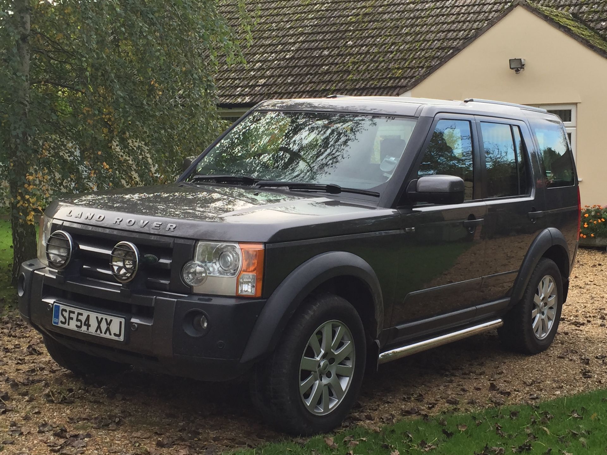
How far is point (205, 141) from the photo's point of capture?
1063cm

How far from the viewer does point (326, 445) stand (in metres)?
4.54

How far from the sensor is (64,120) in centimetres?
981

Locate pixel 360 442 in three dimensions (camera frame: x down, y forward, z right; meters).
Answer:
(1.28, 4.66, 0.34)

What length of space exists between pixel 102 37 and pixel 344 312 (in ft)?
19.6

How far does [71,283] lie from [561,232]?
4.61 metres

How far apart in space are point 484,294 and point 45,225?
3.36 meters

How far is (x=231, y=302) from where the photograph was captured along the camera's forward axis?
13.6 feet

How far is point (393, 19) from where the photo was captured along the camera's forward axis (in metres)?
20.0

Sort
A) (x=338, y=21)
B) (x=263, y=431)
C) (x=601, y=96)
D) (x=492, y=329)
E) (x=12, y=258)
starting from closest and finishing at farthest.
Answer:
(x=263, y=431) < (x=492, y=329) < (x=12, y=258) < (x=601, y=96) < (x=338, y=21)

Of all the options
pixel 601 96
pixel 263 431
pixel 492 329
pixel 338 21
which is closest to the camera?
pixel 263 431

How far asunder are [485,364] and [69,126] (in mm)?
5957

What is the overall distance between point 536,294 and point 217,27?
6.00 m

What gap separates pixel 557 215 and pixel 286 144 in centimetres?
293

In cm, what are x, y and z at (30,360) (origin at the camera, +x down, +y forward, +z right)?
(112, 659, -230)

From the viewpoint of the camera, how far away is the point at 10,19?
8805 millimetres

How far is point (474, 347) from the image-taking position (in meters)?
7.43

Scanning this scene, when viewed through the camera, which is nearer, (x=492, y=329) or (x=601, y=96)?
(x=492, y=329)

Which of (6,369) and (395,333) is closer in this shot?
(395,333)

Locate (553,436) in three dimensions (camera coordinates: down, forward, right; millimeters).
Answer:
(1316, 4906, 1571)

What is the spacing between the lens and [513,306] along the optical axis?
22.5 feet

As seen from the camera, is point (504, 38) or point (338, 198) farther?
point (504, 38)

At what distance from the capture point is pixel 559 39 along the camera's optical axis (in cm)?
1627
